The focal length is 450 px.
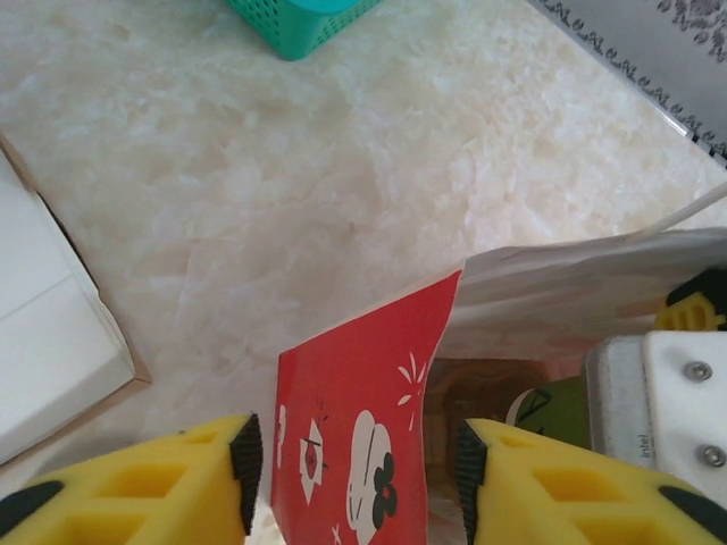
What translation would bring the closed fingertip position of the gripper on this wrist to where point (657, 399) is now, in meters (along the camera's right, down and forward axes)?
(0.077, -0.002, 0.021)

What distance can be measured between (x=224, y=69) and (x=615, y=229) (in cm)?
42.5

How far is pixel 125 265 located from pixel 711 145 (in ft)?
2.463

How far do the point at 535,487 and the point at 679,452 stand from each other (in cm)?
7.2

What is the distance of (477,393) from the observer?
344 millimetres

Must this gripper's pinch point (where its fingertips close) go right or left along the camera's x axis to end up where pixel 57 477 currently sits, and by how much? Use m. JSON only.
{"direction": "left", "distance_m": 0.045}

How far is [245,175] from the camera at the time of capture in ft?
1.234

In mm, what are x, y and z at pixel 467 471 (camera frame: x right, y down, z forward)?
(23, 40, 90)

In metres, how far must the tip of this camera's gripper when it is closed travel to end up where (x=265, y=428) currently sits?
0.258

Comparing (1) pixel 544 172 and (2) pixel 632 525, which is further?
(1) pixel 544 172

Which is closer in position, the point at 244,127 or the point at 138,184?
the point at 138,184

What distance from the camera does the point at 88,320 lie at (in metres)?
0.282

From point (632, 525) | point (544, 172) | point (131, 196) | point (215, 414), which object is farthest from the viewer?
point (544, 172)

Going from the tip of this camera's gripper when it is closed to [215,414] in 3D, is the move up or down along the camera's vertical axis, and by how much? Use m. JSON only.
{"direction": "down", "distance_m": 0.066}

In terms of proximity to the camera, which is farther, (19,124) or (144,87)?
(144,87)

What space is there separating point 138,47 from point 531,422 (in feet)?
1.375

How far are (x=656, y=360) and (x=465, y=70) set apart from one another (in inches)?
17.06

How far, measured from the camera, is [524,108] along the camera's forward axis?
0.484m

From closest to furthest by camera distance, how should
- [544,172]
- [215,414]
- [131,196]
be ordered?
[215,414] → [131,196] → [544,172]

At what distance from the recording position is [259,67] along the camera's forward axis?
40.6 centimetres

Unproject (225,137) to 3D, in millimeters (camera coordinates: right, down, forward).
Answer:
(-111, -118, 380)

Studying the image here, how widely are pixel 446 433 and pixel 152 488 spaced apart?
11.81 inches

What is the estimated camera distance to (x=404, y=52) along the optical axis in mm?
457

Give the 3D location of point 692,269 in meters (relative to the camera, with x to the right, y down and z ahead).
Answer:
(0.134, -0.003, 0.175)

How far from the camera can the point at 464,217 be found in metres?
0.426

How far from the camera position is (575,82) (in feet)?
1.697

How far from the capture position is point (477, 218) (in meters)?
0.430
